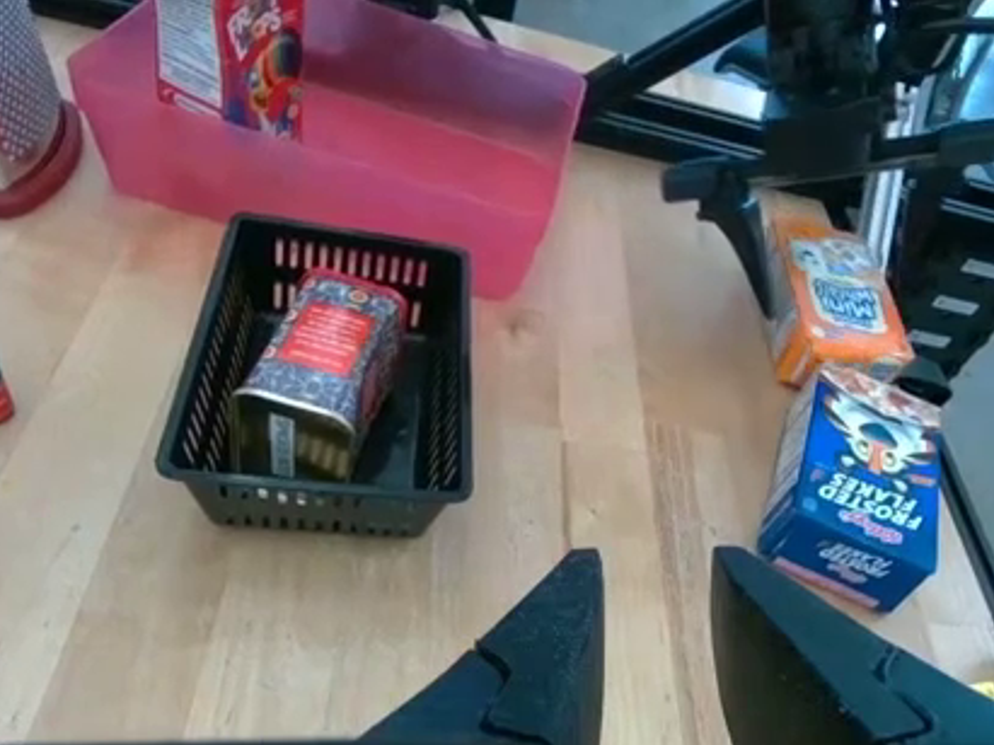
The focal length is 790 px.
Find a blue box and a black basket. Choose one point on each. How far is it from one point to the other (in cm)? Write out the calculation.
Blue box: at (850, 526), depth ≈ 36.0 cm
Black basket: at (414, 458), depth ≈ 36.4 cm
Difference across the image ≈ 20.3 cm
Depth difference = 36.4 - 36.0 = 0.4 cm
Distance = √(difference across the image² + depth difference²) = √(20.3² + 0.4²) = 20.3 cm
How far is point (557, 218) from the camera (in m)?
0.52
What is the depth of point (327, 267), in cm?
37.5
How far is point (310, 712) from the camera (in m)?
0.28
